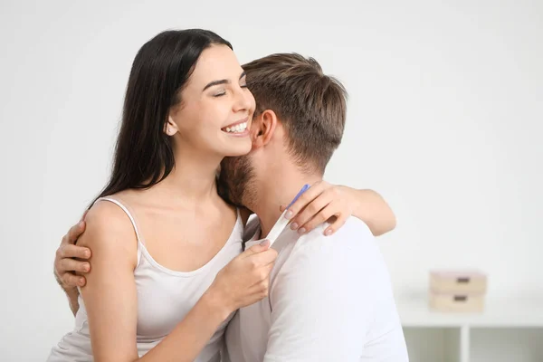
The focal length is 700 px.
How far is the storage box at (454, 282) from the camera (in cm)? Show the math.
Edge pixels: (429, 282), (486, 283)
Real span ≈ 28.1 cm
Span in pixels = √((486 − 429)² + (283 − 282)²) = 57 px
Depth = focal length × real span ÷ span in pixels = 700 × 28.1 ÷ 57 = 345.1 cm
